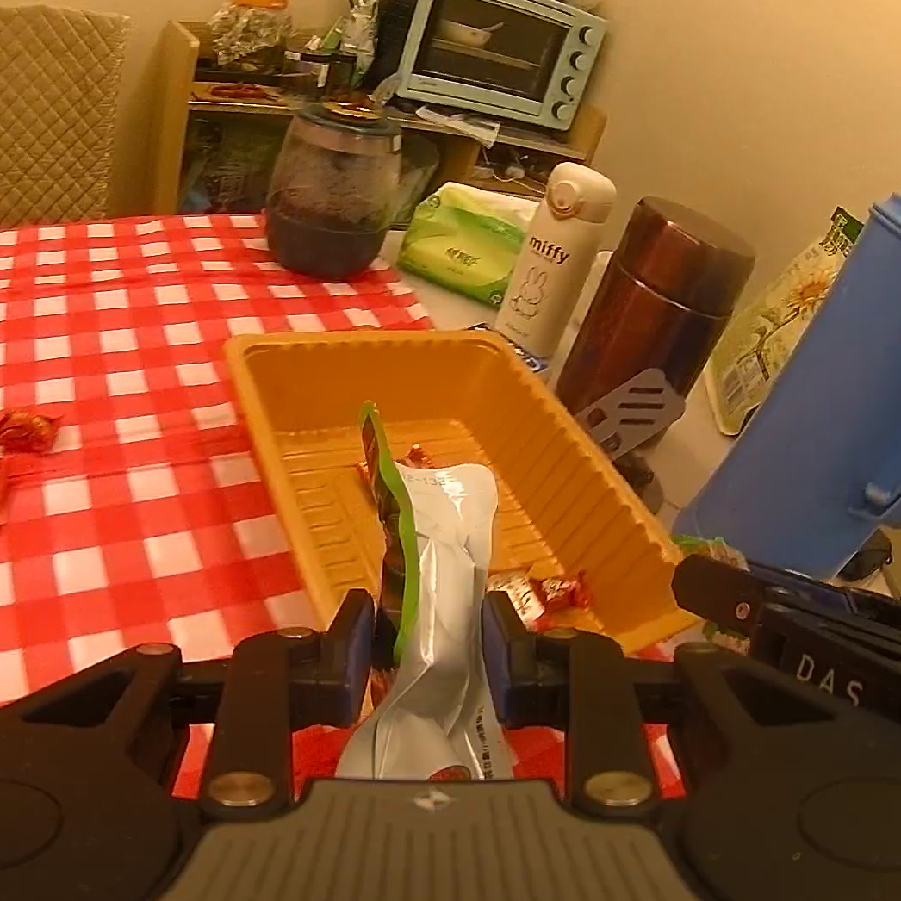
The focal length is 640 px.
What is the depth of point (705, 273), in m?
0.450
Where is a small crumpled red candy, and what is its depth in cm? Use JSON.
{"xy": [23, 430], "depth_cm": 34.9}
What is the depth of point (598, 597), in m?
0.385
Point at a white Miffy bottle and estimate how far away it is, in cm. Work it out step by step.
Position in the image: (556, 257)
Edges: (521, 247), (587, 273)
Apparent size = √((587 - 521)² + (273 - 247)²) = 71 px
True size ≈ 6.4 cm
Depth = focal length × true size / apparent size = 640 × 6.4 / 71 = 57.7 cm
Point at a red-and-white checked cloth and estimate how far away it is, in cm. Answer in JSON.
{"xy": [17, 352], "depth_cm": 42.1}
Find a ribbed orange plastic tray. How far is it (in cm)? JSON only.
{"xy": [586, 447], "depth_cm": 41.1}
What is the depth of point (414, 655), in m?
0.131
